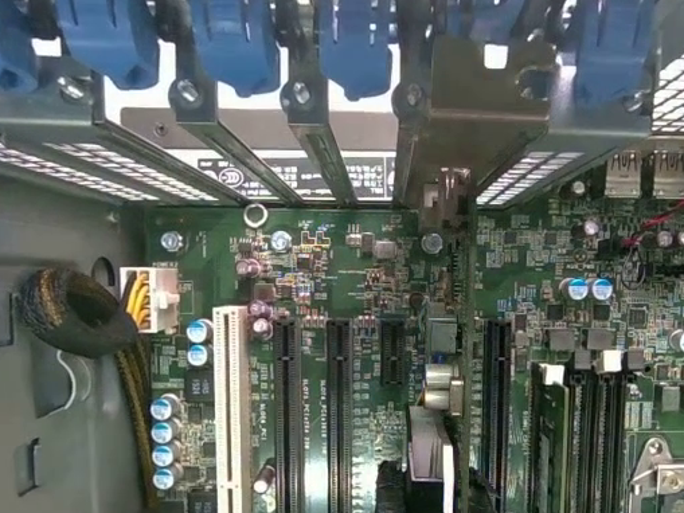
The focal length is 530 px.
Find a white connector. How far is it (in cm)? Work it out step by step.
Location: (233, 387)
Endpoints: (215, 420), (249, 419)
Apparent size = sqrt((249 - 215)**2 + (420 - 419)**2) = 34 px
Real size ~ 1.3 cm
Depth = focal length * real size / apparent size = 530 * 1.3 / 34 = 20.3 cm
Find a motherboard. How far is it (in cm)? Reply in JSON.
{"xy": [647, 398], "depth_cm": 21.5}
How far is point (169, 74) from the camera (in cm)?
9.3
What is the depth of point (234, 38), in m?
0.081
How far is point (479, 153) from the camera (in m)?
0.120
